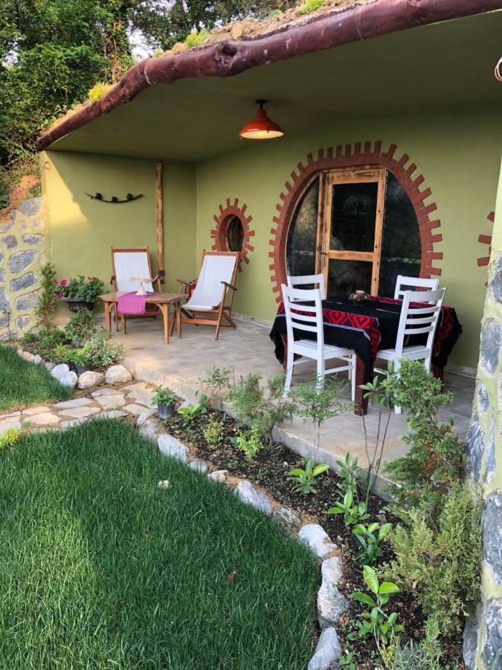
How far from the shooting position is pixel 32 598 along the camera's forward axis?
6.30 ft

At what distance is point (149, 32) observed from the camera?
1296 cm

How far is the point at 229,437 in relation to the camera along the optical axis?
3.42 meters

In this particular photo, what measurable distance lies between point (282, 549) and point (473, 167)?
3.89 meters

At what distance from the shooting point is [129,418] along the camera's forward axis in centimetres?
396

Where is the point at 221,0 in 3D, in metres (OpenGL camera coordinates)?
(-0.77, 8.65, -13.02)

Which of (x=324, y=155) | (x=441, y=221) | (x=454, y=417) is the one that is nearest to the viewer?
(x=454, y=417)

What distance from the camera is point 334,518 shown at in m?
2.48

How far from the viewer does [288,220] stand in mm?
6523

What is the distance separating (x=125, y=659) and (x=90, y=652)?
0.41 ft

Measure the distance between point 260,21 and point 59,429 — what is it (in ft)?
10.1

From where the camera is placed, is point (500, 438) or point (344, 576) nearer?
point (500, 438)

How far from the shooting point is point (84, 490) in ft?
8.96

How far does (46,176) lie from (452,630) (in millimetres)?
7053

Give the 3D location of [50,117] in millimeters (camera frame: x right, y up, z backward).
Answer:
(-2959, 3218, -7445)

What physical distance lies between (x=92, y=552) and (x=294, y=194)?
5.12m

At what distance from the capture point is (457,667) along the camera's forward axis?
1652mm

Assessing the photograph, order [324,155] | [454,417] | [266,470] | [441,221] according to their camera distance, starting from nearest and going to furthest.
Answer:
[266,470] < [454,417] < [441,221] < [324,155]

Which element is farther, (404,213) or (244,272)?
(244,272)

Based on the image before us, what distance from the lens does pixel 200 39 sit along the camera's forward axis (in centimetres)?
355

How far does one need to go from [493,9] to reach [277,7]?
10.6 meters

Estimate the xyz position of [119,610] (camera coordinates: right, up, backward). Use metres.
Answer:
(-0.49, -1.03, -1.89)

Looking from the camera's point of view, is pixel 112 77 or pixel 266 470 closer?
pixel 266 470
